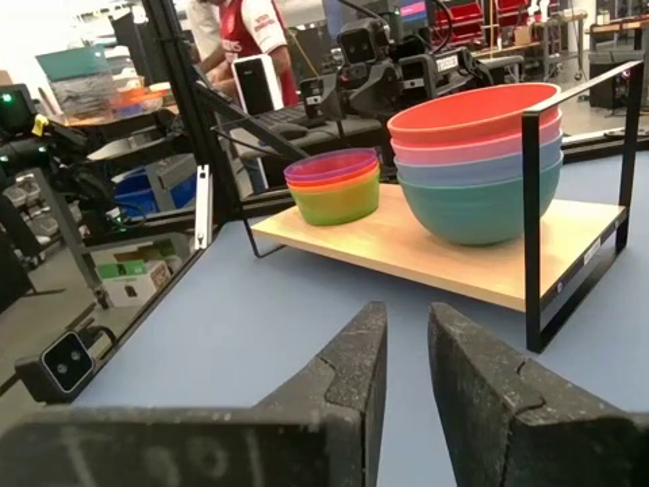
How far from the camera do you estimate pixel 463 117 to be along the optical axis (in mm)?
428

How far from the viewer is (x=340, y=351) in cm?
7.7

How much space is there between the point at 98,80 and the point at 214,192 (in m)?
1.924

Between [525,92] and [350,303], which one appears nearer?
[525,92]

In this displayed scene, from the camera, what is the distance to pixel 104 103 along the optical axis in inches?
90.75

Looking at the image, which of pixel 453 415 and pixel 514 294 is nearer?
pixel 453 415

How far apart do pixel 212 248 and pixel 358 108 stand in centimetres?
31.8

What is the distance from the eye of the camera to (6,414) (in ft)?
6.597

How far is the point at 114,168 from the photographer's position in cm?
89.5

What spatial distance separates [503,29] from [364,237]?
4585 mm

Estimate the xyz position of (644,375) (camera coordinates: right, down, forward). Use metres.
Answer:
(0.213, 0.088, 0.268)

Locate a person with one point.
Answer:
(254, 41)

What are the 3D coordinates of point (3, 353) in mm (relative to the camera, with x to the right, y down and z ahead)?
(-1779, 614, 2574)

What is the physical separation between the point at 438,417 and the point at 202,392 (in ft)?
0.660

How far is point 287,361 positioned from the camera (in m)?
0.383

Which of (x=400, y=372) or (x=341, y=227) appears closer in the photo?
(x=400, y=372)

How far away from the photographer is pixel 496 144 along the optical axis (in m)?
0.311

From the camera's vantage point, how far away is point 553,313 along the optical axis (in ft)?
1.149
